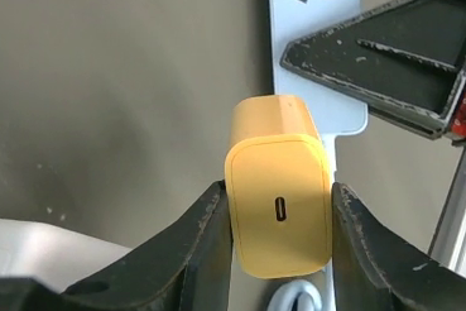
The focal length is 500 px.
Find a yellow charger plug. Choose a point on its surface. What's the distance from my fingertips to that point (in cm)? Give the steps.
Where the fingertips would meet: pixel (281, 194), depth ≈ 14.9 cm
Yellow charger plug: pixel (275, 167), depth ≈ 12.9 cm
Forward = object depth − fingertip depth = 12.9 − 14.9 = -2.0 cm
Right of the fingertips ≈ -0.1 cm
Down from the fingertips ≈ -1.0 cm
Distance = √(forward² + right² + down²) = √((-2.0)² + (-0.1)² + (-1.0)²) = 2.2 cm
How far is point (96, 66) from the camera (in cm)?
18.2
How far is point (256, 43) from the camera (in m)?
0.252
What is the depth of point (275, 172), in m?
0.129
